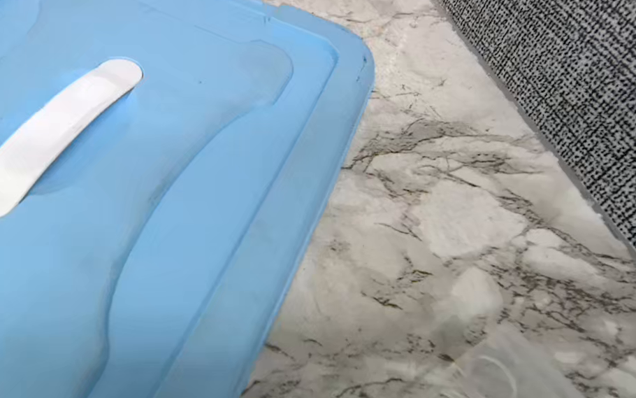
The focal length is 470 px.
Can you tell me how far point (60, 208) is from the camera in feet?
0.567

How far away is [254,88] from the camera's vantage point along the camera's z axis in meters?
0.253

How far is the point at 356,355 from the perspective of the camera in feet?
0.641

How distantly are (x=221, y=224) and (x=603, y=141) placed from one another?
0.935 feet

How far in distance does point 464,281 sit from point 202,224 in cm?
11.9

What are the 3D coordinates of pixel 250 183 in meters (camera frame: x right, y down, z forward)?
(-0.032, -0.007, 0.213)

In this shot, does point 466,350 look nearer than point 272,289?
No

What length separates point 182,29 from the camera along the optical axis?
0.268 metres

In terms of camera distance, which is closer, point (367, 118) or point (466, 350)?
point (466, 350)

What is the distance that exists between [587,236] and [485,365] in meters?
0.099

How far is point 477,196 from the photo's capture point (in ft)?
0.886

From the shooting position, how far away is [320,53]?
11.24 inches

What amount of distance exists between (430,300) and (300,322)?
59mm

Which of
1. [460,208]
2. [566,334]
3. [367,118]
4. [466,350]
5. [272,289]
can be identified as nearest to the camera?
[272,289]

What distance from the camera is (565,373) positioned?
0.222 m

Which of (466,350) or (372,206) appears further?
(372,206)

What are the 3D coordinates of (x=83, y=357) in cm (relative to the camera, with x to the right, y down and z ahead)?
(-7.8, 5.0, 14.5)

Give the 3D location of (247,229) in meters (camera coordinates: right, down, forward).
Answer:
(-0.031, 0.012, 0.197)

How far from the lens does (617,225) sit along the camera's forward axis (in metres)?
0.366

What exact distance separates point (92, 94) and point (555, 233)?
23.5 centimetres

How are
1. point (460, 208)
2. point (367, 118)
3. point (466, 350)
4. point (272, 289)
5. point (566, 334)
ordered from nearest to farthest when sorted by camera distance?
point (272, 289)
point (466, 350)
point (566, 334)
point (460, 208)
point (367, 118)

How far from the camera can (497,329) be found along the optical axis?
0.736ft

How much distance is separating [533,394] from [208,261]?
0.434 ft
